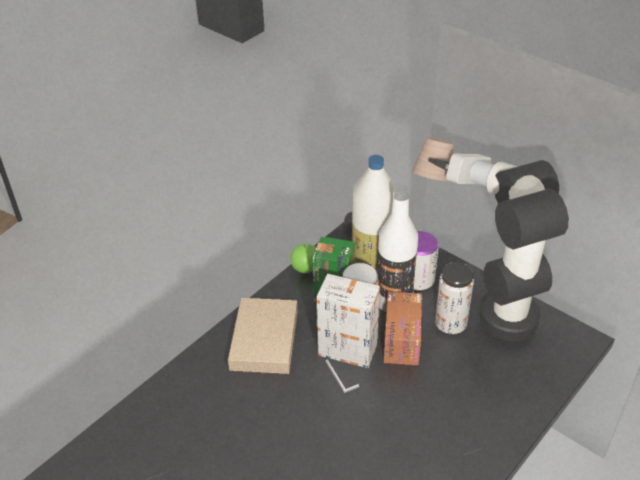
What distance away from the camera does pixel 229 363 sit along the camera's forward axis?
1577mm

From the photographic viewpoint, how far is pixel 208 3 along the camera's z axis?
4088 mm

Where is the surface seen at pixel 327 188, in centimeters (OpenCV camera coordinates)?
(3.0, -20.3, 323.2)

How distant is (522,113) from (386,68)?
210.0 cm

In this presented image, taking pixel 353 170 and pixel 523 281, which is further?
pixel 353 170

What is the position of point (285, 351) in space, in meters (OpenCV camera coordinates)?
(-0.067, 0.215, 1.583)

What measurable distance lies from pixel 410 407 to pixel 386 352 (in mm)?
117

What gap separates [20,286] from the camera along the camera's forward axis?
9.387 feet

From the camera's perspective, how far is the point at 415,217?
3.095 m

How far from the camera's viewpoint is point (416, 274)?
5.600 feet

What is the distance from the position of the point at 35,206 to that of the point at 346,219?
5.759 feet

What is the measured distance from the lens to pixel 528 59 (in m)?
1.774

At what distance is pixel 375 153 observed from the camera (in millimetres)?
3395

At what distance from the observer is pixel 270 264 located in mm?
2921

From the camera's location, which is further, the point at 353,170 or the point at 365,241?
the point at 353,170

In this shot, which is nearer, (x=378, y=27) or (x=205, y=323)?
(x=205, y=323)

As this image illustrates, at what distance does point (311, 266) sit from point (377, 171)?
29.2 cm
